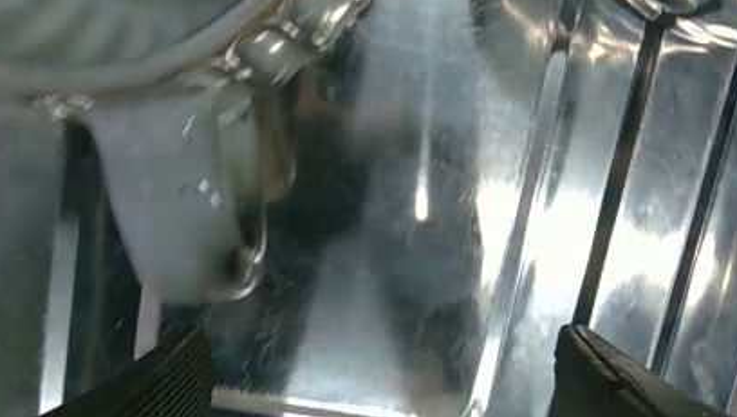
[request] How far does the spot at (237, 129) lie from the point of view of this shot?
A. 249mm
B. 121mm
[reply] B
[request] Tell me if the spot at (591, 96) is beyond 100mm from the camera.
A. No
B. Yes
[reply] B
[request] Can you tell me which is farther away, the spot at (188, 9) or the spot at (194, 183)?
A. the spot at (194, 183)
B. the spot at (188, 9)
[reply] B
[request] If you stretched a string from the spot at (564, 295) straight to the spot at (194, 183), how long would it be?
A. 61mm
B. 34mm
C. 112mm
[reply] C
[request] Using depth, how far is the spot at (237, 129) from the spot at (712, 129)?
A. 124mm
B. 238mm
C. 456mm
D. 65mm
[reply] A
